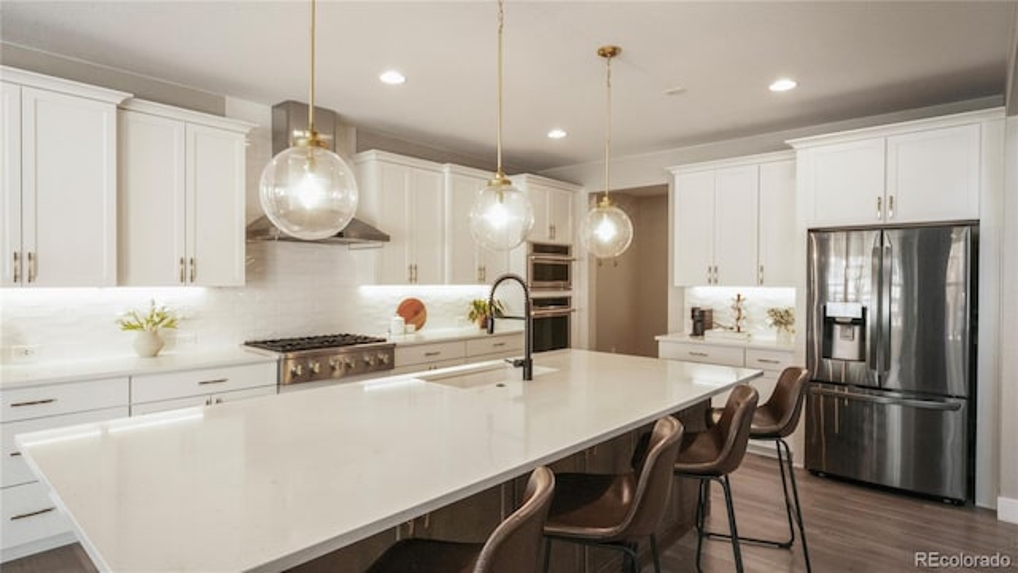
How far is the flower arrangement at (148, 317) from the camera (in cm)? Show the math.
Edge pixels: (118, 319), (178, 319)
True size ≈ 37.9 cm
Size in pixels = 178 - 118 = 60 px
Focal length ≈ 560 px
Depth = focal length × true size / size in pixels = 560 × 37.9 / 60 = 353.7 cm
